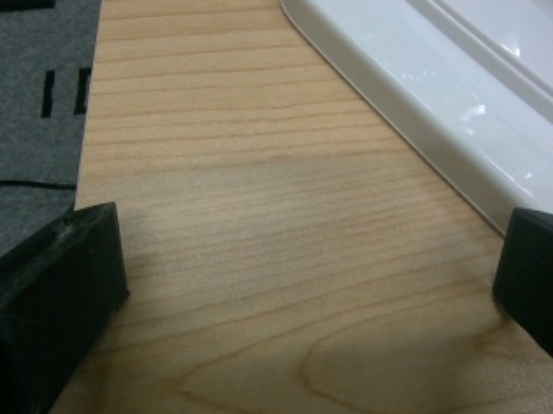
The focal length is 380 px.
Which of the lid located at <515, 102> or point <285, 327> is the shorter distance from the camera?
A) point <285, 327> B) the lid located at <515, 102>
A)
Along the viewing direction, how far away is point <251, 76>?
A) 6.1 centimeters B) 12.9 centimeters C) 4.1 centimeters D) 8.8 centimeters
B)
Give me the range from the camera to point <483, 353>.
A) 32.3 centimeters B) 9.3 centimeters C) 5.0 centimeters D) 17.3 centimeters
B)
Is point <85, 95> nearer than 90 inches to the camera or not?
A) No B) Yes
B)
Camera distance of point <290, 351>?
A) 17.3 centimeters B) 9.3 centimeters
B)
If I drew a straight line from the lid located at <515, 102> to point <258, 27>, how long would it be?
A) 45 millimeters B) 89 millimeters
B)
